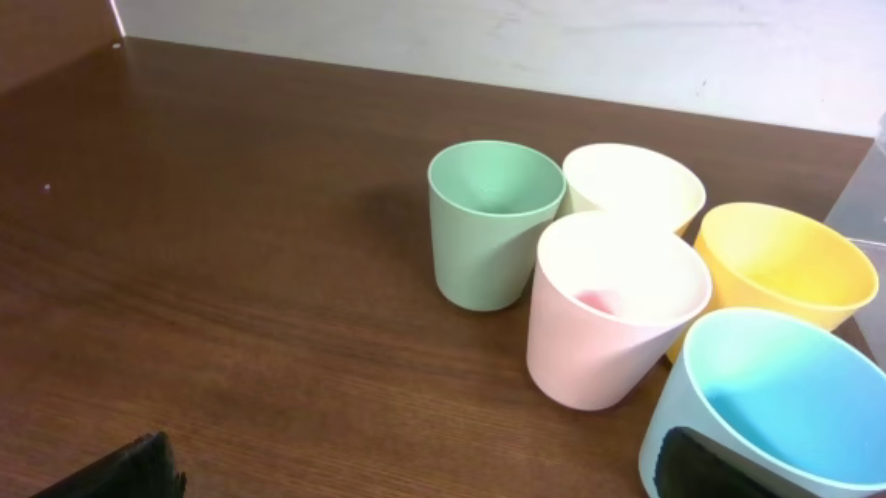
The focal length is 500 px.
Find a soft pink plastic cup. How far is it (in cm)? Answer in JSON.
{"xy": [623, 277], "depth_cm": 26.8}
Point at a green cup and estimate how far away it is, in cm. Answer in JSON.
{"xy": [495, 180], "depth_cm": 31.2}
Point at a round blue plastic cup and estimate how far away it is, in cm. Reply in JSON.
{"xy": [773, 387], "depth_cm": 22.1}
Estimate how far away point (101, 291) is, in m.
0.315
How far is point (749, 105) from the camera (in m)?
0.528
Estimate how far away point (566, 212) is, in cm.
28.1
